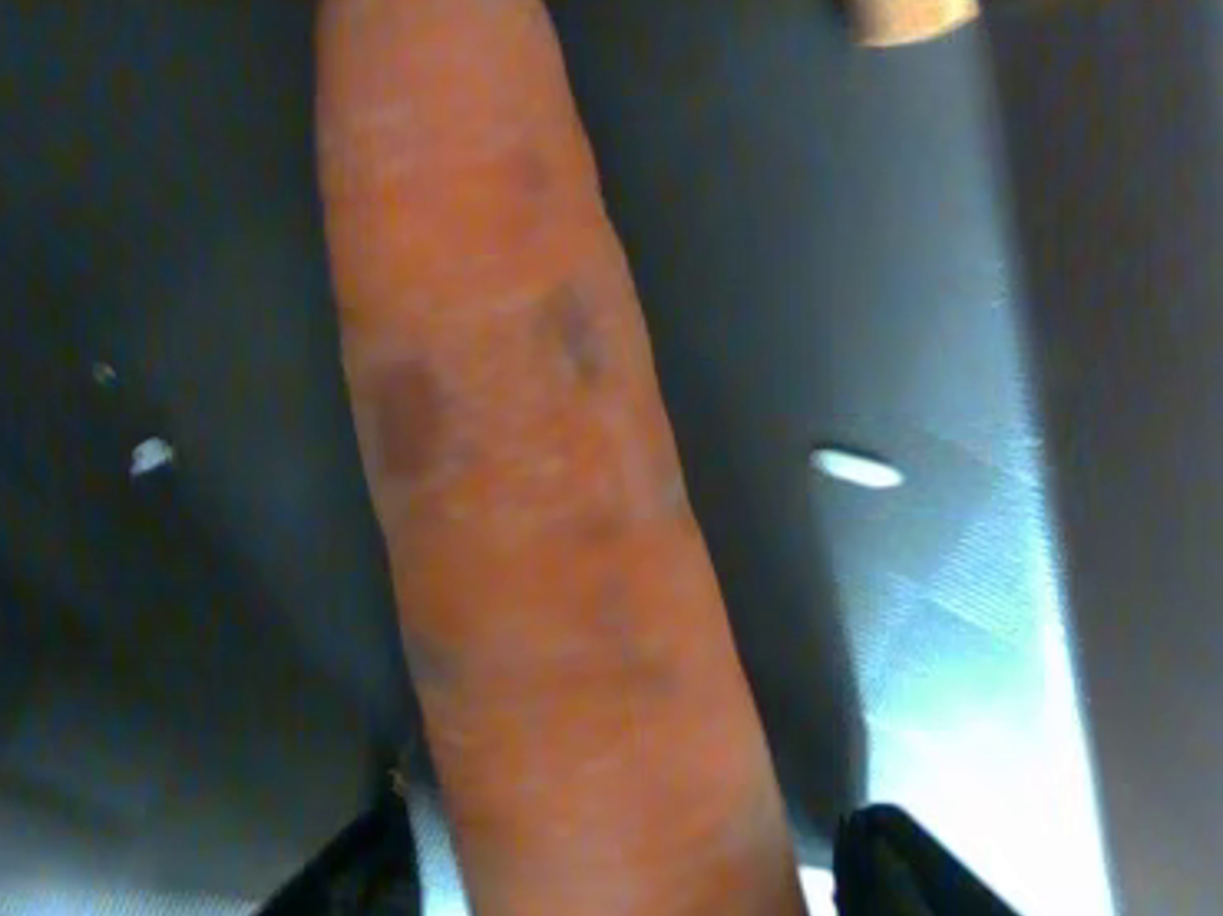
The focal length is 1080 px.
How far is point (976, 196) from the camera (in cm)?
8.3
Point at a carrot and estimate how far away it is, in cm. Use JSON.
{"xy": [580, 682], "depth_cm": 7.3}
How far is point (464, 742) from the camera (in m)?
0.076
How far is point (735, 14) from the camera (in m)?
0.078
